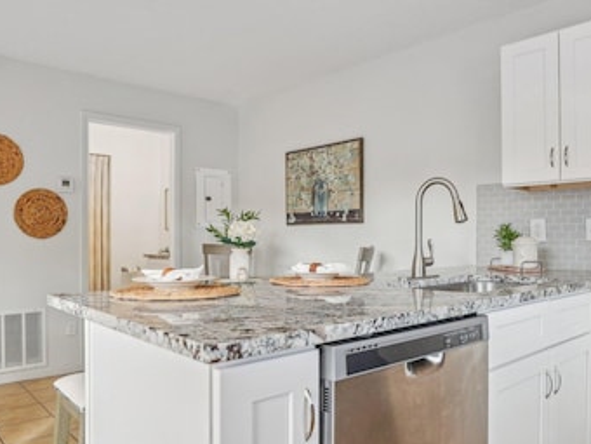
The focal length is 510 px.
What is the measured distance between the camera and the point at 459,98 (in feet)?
10.7

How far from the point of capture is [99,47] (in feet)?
12.2

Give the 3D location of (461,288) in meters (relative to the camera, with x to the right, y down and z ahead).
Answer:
(0.77, 0.31, 2.32)

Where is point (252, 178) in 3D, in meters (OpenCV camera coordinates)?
(-0.40, -0.41, 5.03)

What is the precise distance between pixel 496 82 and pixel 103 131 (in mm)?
4638

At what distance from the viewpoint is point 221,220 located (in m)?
4.96

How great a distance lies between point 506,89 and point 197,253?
321 cm

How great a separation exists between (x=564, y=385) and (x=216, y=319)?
1371 millimetres

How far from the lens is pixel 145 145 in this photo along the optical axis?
6.33 meters

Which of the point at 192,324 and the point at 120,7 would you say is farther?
the point at 120,7

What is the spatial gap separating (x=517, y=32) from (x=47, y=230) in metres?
3.58

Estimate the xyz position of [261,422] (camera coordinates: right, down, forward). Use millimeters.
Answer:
(-57, 348, 873)

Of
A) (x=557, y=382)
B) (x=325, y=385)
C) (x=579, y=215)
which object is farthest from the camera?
(x=579, y=215)

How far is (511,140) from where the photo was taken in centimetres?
262

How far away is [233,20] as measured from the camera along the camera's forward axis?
3.23 meters

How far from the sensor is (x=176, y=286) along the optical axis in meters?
1.50

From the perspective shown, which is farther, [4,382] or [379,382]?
[4,382]

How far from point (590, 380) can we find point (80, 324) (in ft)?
12.1

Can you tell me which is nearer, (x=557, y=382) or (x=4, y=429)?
(x=557, y=382)

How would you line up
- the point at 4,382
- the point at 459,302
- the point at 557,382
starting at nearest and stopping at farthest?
1. the point at 459,302
2. the point at 557,382
3. the point at 4,382

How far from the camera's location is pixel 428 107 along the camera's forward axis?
11.3 ft

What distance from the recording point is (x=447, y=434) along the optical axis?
1.22 metres

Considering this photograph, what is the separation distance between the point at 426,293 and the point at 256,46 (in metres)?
2.63
